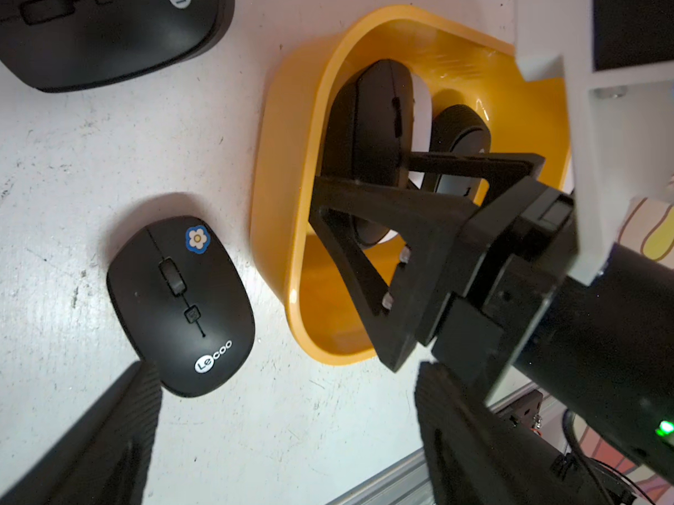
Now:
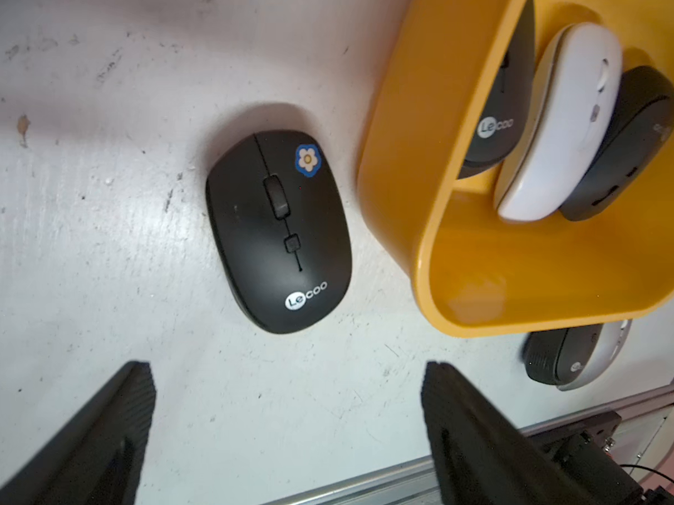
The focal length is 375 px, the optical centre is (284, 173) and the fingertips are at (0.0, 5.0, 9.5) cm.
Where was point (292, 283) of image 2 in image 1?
[199, 349]
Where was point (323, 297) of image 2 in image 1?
[229, 355]
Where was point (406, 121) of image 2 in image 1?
[272, 195]
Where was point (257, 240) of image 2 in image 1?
[159, 318]
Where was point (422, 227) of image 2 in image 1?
[288, 274]
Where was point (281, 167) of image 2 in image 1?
[173, 250]
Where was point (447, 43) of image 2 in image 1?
[288, 134]
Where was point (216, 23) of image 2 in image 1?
[99, 140]
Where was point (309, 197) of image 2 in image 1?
[203, 271]
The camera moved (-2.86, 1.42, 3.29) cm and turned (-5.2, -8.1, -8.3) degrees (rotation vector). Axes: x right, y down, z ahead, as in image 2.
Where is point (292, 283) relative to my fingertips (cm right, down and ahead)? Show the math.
In image 1: (199, 349)
Lens distortion: small
Without the rotation = (199, 349) rotated by (5.2, 8.1, 8.3) degrees = (235, 296)
Parallax in x = 235 - 292 = -57 px
Pixels from centre = 235 - 284 = -49 px
Depth = (focal length × move right - pixels from centre × move ahead) / parallax = (375 × (-2.86) - (-49) × 3.29) / (-57) = (-1072.5 - (-161.21)) / (-57) = -911.29 / (-57) = 16.0 cm
Right of the camera ≈ 0.3 cm
Down from the camera ≈ 4.4 cm
Offset = (right, down, depth) - fingertips = (0.3, 4.4, 16.0) - (0.0, 5.0, 9.5) = (0.3, -0.6, 6.5) cm
Between the fingers? no
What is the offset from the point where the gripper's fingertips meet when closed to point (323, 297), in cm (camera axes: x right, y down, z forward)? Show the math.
In image 1: (229, 355)
Lens distortion: small
Without the rotation = (229, 355) rotated by (5.2, 8.1, 8.3) degrees = (261, 307)
Parallax in x = 261 - 323 = -62 px
Pixels from centre = 261 - 284 = -23 px
Depth = (focal length × move right - pixels from centre × move ahead) / parallax = (375 × (-2.86) - (-23) × 3.29) / (-62) = (-1072.5 - (-75.67)) / (-62) = -996.83 / (-62) = 16.1 cm
Right of the camera ≈ 1.6 cm
Down from the camera ≈ 5.0 cm
Offset = (right, down, depth) - fingertips = (1.6, 5.0, 16.1) - (0.0, 5.0, 9.5) = (1.6, 0.0, 6.6) cm
Between the fingers? no
